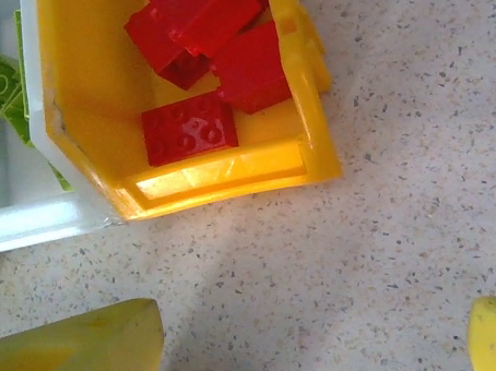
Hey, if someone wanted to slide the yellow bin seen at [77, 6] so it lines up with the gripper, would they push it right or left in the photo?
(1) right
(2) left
(1) right

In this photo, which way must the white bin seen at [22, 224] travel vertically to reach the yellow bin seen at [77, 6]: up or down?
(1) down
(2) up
(2) up

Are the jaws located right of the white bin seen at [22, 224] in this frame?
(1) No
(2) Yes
(2) Yes

